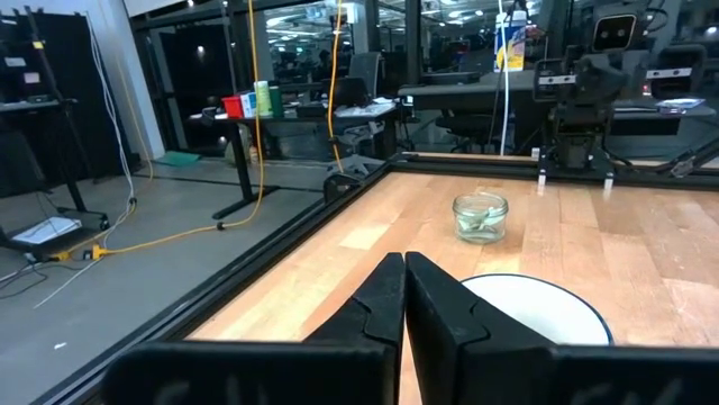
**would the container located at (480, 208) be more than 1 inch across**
Yep

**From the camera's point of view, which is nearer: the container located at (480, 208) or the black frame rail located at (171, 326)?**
When the container located at (480, 208) and the black frame rail located at (171, 326) are compared by distance to the camera, the closer is the black frame rail.

